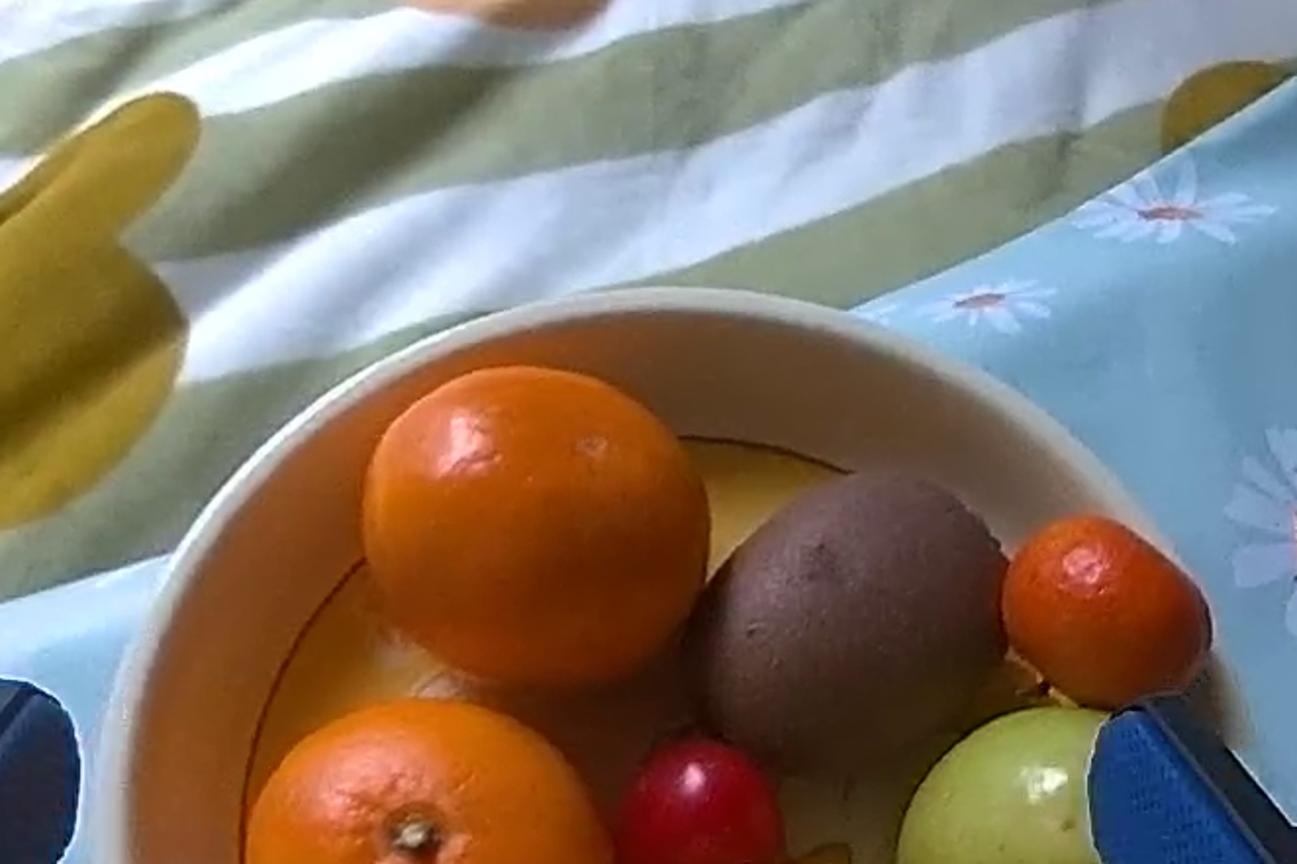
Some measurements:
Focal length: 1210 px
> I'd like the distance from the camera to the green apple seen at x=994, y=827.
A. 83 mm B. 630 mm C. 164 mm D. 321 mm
C
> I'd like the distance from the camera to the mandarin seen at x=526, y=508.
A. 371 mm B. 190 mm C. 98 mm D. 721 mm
B
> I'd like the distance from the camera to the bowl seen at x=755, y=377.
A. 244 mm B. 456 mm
A
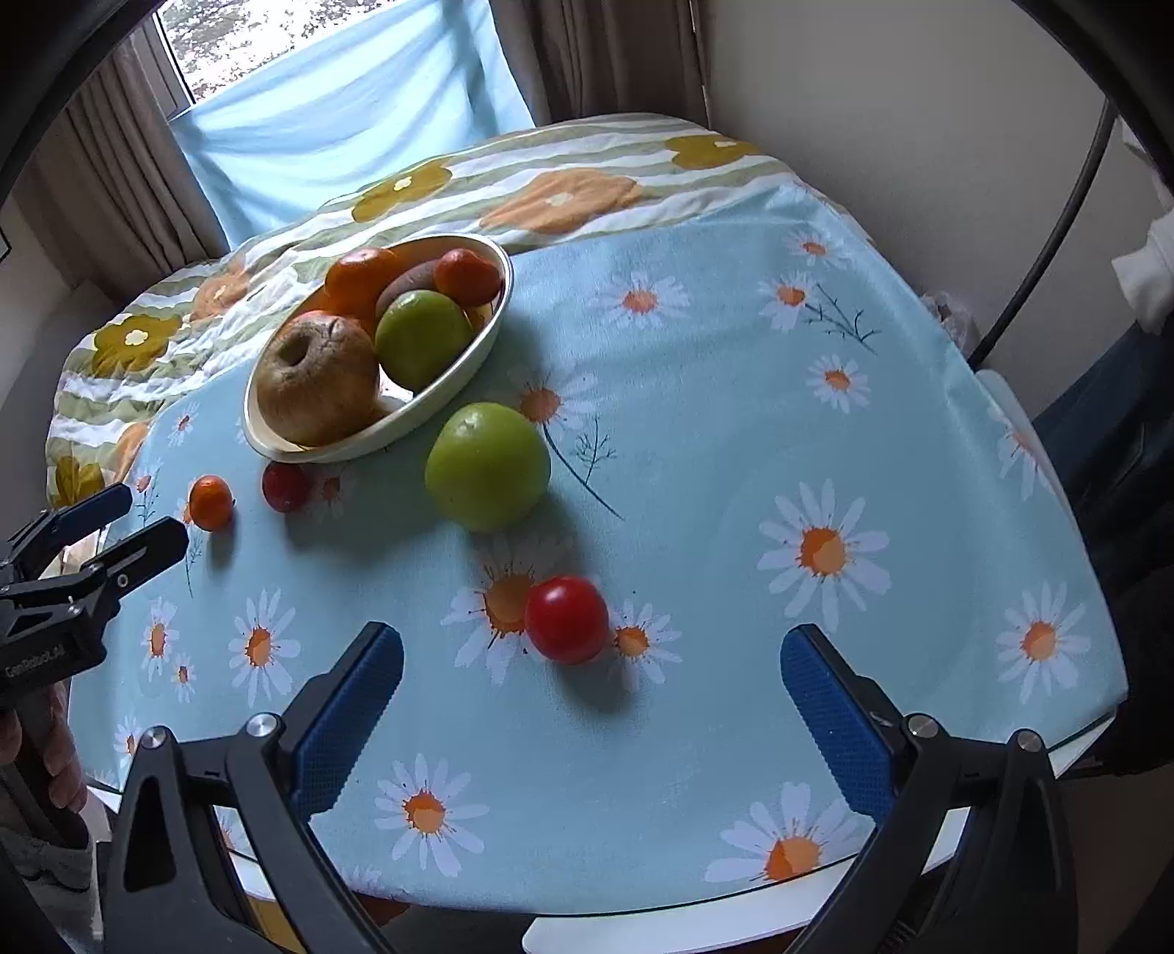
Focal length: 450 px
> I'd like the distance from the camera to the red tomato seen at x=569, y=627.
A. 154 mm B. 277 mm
A
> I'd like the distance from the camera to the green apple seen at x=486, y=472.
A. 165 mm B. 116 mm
A
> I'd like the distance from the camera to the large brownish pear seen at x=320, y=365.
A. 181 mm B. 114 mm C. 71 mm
A
